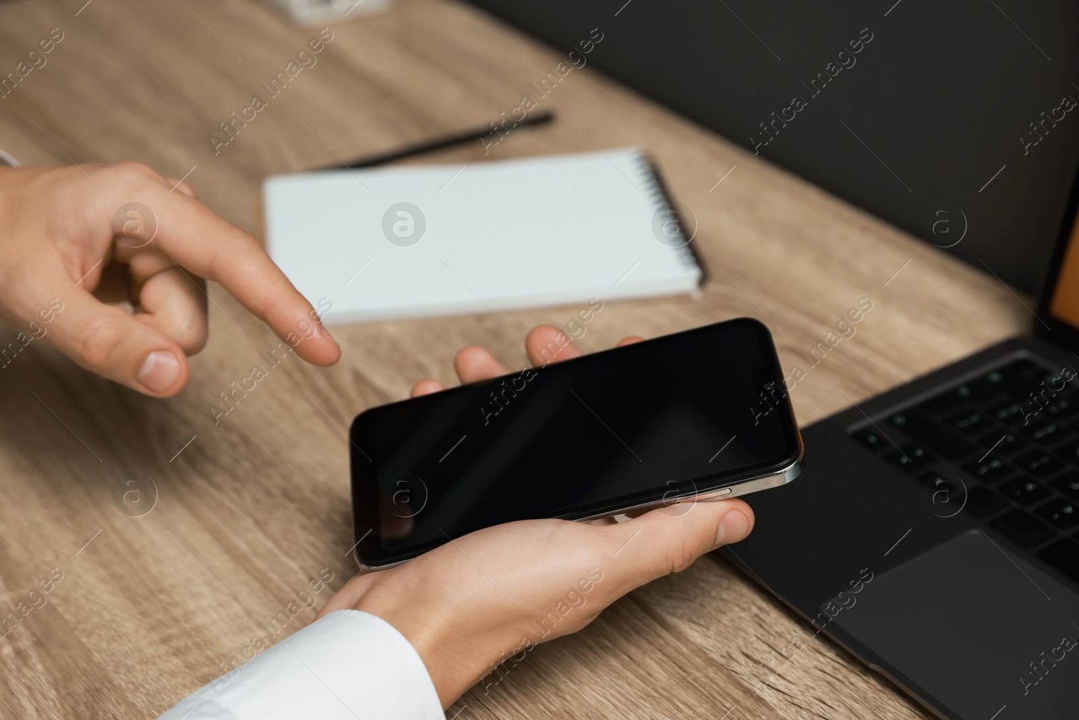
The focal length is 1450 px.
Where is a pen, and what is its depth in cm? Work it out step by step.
Position in the image: (442, 142)
Opposite edges: (327, 167), (553, 115)
Apparent size = sqrt((553 - 327)**2 + (167 - 115)**2) = 232 px
Actual size ~ 11.7 cm
Distance from the camera = focal length * actual size / apparent size = 1450 * 11.7 / 232 = 73.1 cm
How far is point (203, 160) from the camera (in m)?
0.722
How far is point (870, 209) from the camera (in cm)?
67.9
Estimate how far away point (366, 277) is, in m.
0.635
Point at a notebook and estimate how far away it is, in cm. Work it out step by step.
Position in the image: (477, 235)
Opposite edges: (267, 239), (690, 232)
Apparent size = sqrt((690 - 267)**2 + (239 - 232)**2) = 423 px
Actual size ~ 19.2 cm
Distance from the camera = focal length * actual size / apparent size = 1450 * 19.2 / 423 = 65.8 cm
